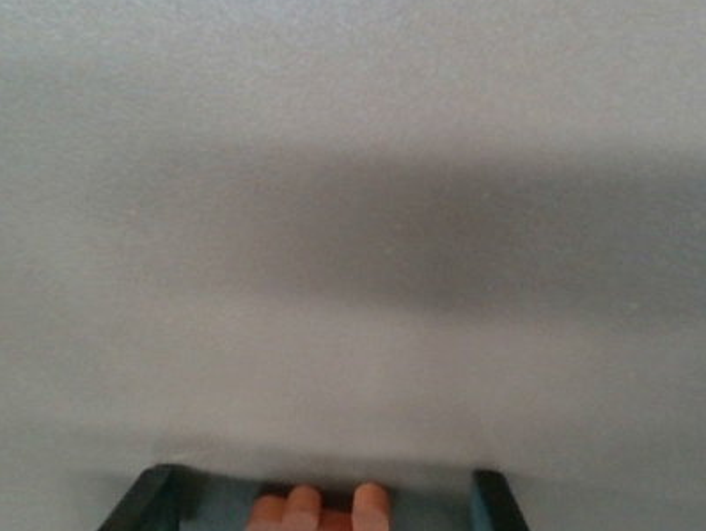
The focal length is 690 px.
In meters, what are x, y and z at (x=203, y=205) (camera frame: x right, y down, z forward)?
(-0.029, -0.012, 0.135)

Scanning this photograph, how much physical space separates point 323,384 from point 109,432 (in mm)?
49

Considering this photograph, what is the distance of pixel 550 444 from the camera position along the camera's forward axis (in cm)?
14.4

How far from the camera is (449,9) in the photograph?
12.2cm

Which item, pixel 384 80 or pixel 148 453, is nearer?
pixel 384 80

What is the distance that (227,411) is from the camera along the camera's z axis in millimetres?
147

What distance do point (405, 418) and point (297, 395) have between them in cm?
2.3

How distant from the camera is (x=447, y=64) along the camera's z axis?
125 millimetres

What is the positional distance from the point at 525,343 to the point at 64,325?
0.095m

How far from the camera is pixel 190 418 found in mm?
148

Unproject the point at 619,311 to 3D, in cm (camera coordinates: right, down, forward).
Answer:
(5.3, 0.9, 13.5)

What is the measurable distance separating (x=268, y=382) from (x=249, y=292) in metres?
0.020

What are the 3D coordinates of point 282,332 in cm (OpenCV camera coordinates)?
(-1.4, 1.4, 14.2)

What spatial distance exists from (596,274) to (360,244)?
47 millimetres

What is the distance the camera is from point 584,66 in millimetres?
123

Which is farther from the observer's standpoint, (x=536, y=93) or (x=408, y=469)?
(x=408, y=469)

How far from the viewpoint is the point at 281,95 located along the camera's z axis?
12.8 cm

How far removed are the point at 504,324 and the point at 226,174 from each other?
0.205 feet

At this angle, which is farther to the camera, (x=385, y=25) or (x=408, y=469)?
(x=408, y=469)

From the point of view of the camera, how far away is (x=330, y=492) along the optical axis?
15.1 cm

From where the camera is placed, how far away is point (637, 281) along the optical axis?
13.3 centimetres
